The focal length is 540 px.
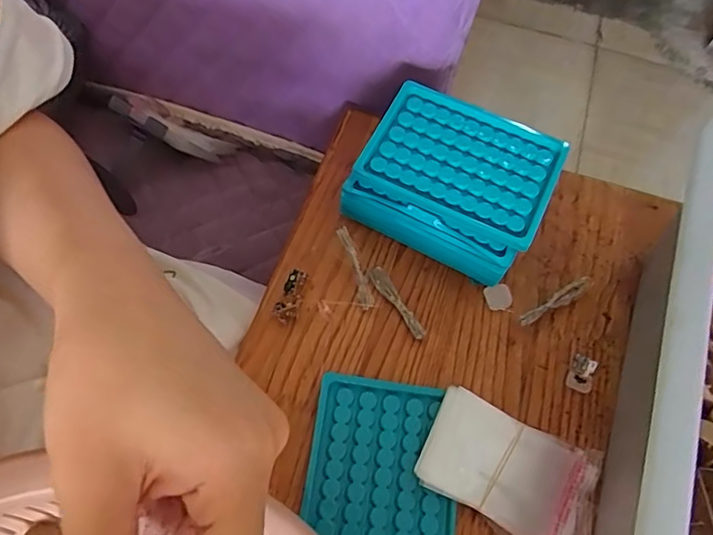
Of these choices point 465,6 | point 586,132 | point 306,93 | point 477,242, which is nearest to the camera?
point 477,242

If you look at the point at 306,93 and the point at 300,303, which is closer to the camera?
the point at 300,303

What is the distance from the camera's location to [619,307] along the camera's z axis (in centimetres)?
40.9

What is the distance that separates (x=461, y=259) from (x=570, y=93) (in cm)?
110.8

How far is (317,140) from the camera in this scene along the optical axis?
0.537 metres

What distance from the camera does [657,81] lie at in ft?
4.419

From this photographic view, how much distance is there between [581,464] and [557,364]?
0.069 metres

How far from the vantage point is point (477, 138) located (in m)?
0.403

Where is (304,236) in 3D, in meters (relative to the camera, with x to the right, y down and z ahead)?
(-0.040, -0.024, 0.416)

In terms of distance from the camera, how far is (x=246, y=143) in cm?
56.2

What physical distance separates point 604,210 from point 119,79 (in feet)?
1.586

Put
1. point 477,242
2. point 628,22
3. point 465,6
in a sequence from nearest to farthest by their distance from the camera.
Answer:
point 477,242, point 465,6, point 628,22

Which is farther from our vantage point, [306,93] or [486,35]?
[486,35]

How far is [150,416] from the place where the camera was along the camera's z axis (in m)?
0.149

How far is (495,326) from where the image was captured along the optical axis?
1.311ft

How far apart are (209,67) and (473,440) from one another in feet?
1.304

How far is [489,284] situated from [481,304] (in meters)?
0.018

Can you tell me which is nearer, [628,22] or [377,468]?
[377,468]

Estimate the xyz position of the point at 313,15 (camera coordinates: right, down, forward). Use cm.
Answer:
(-3.5, -20.0, 42.7)

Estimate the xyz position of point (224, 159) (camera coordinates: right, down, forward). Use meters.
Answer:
(-0.136, -0.112, 0.557)

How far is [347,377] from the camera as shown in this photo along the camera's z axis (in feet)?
1.194

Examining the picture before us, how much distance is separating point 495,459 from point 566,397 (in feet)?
0.243

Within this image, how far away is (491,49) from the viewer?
1.357 m
